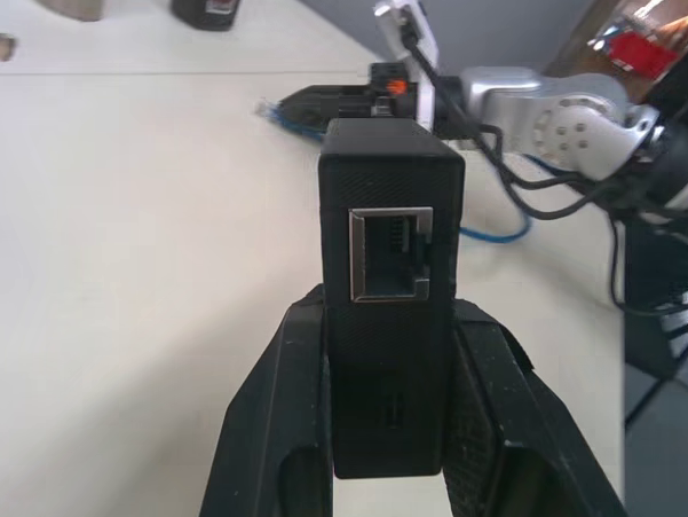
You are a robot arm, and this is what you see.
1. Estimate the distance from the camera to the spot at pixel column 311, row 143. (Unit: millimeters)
Estimated at 381 millimetres.
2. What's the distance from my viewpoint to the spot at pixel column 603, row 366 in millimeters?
Looks like 323 millimetres.
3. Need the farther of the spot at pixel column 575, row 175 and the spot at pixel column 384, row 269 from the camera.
The spot at pixel column 575, row 175 is the more distant one.
